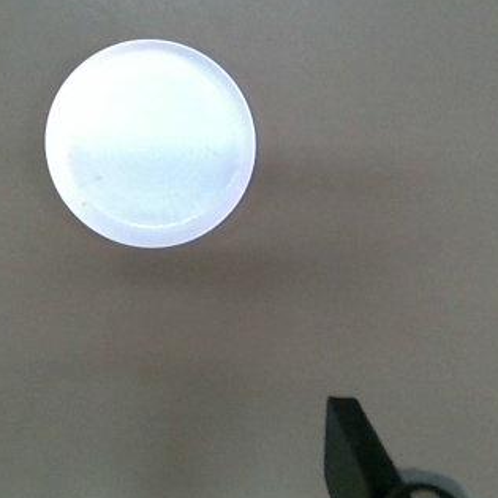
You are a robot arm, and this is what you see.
will need to grip the white plate located at x=150, y=130, how wide is it -> Approximately 185 millimeters.
depth of the white plate located at x=150, y=130 -> 546 millimeters.
